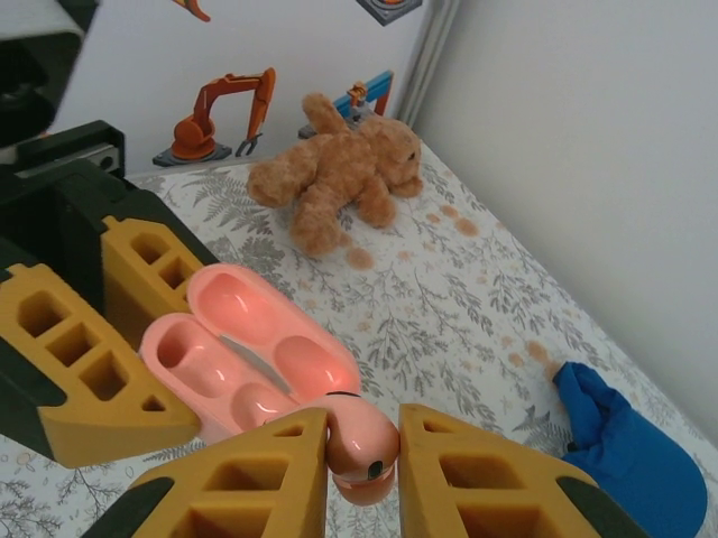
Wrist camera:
Point column 138, row 247 and point column 302, row 221 differ in depth, and the closer of them is point column 138, row 247.
The distance from the camera to point column 245, row 314 is 13.5 centimetres.
Looking through the camera, point column 504, row 460 is about 7.0 centimetres away.
